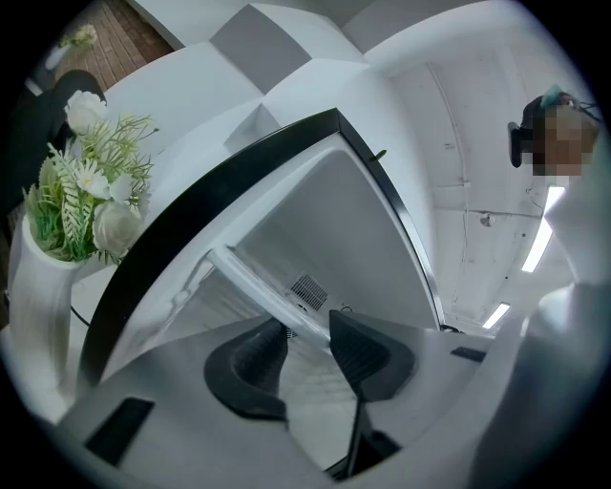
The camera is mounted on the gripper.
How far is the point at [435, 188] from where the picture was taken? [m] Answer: 1.332
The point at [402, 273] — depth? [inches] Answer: 5.6
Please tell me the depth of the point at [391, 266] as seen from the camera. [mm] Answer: 147
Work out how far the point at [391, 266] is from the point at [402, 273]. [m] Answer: 0.014
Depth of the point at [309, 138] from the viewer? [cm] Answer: 7.8
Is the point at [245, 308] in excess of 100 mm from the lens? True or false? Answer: True
